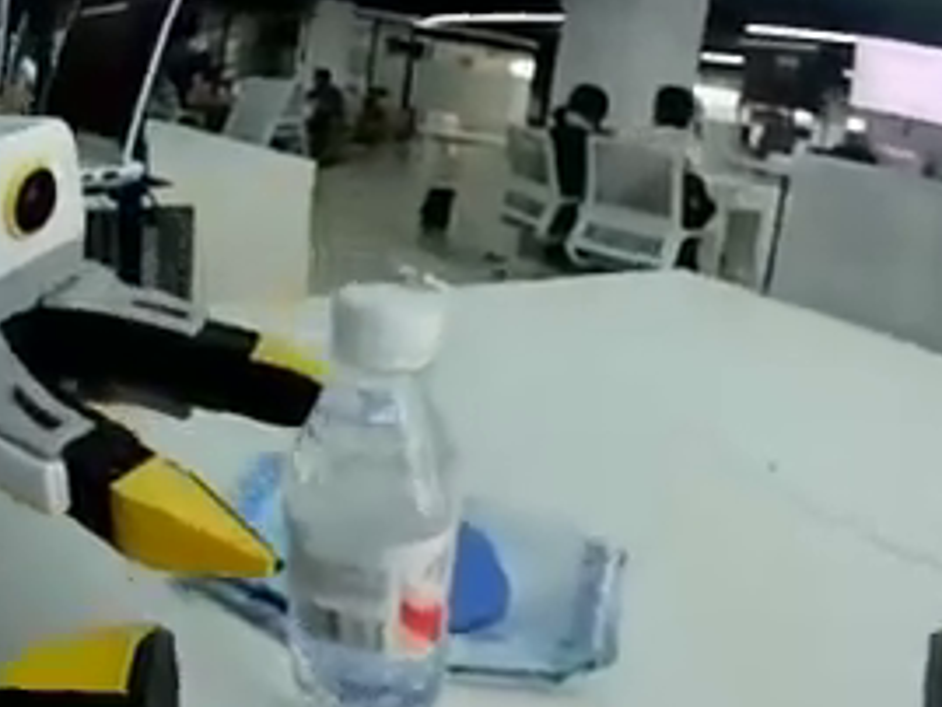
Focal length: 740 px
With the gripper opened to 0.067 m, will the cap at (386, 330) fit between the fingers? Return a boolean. true
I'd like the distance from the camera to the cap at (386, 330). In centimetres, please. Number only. 20.4
